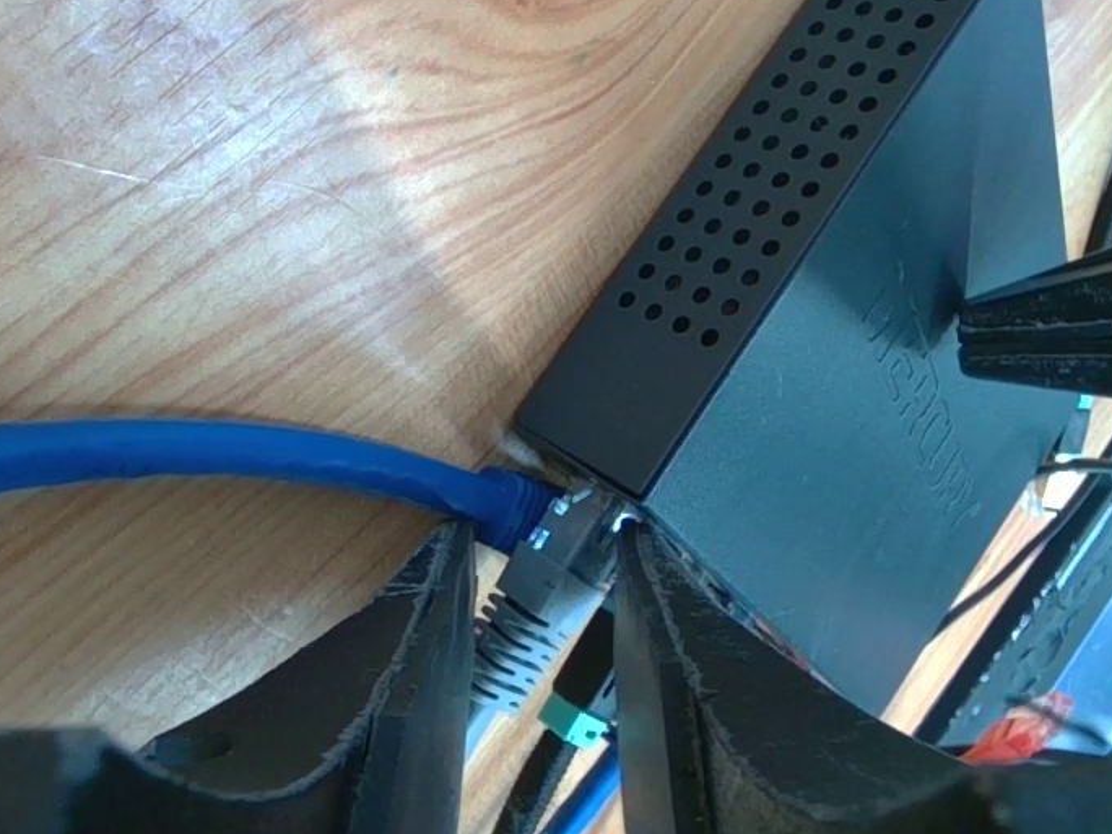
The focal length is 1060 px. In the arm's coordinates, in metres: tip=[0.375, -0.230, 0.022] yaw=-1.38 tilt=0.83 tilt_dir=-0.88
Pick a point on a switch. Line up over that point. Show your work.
Switch: pixel (864, 311)
Going straight down, the gripper lands at: (544, 551)
Error right in the picture ~ 0.053 m
Error up in the picture ~ 0.025 m
Picture right, in the arm's axes = (cos(yaw), sin(yaw)) = (cos(-1.38), sin(-1.38)) = (0.190, -0.982)
Picture up, in the arm's axes = (-sin(yaw), cos(yaw)) = (0.982, 0.190)
Move = error right * picture right + error up * picture up = 0.053 * (0.190, -0.982) + 0.025 * (0.982, 0.190) = (0.035, -0.047) m
New position = tip + move = (0.375, -0.230) + (0.035, -0.047) = (0.410, -0.277) m
Distance to move = sqrt(0.035**2 + (-0.047)**2) = 0.059 m
Lined up before the move (within 0.02 m)? 0.059 >= 0.02, so no
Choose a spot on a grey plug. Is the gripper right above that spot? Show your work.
Grey plug: pixel (516, 639)
Going straight down, the gripper lands at: (544, 551)
Error right in the picture ~ -0.008 m
Error up in the picture ~ -0.010 m
Picture right, in the arm's axes = (cos(yaw), sin(yaw)) = (cos(-1.38), sin(-1.38)) = (0.190, -0.982)
Picture up, in the arm's axes = (-sin(yaw), cos(yaw)) = (0.982, 0.190)
Move = error right * picture right + error up * picture up = -0.008 * (0.190, -0.982) + (-0.010) * (0.982, 0.190) = (-0.011, 0.006) m
New position = tip + move = (0.375, -0.230) + (-0.011, 0.006) = (0.364, -0.224) m
Distance to move = sqrt((-0.011)**2 + 0.006**2) = 0.013 m
Lined up (within 0.02 m)? 0.013 < 0.02, so yes
